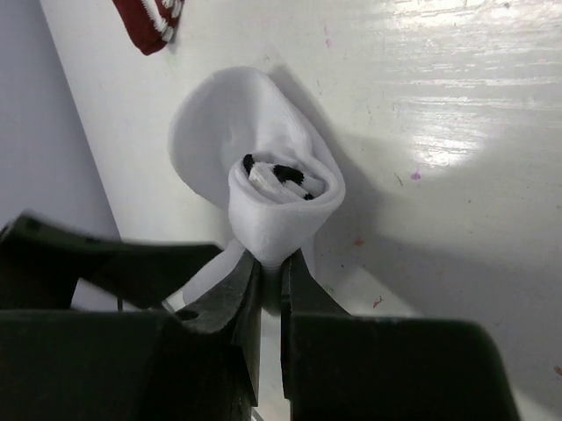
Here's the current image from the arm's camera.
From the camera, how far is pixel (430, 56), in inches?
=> 3.7in or so.
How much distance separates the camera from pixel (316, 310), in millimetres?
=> About 77mm.
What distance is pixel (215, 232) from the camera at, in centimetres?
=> The depth is 26.4cm.
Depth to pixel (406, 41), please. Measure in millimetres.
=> Somewhere near 97mm.
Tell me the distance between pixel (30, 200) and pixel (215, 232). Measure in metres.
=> Somewhere around 0.518m.
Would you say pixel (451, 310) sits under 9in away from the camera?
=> yes
